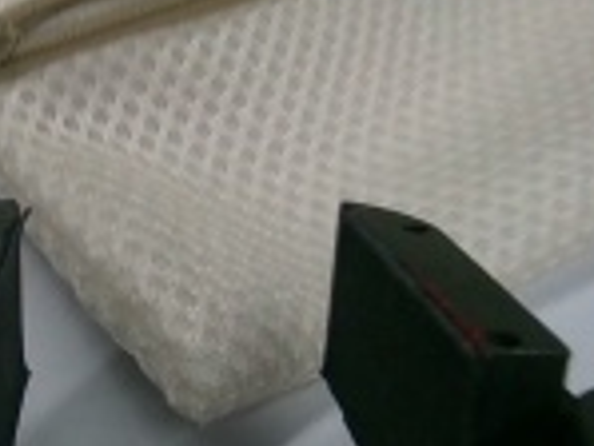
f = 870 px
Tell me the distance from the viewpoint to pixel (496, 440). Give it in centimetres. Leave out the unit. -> 7.8
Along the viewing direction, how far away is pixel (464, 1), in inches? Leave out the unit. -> 7.6
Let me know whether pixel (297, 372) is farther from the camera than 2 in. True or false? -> True
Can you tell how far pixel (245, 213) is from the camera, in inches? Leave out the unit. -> 5.8
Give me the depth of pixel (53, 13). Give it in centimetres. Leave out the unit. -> 14.9
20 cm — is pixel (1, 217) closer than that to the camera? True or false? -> True
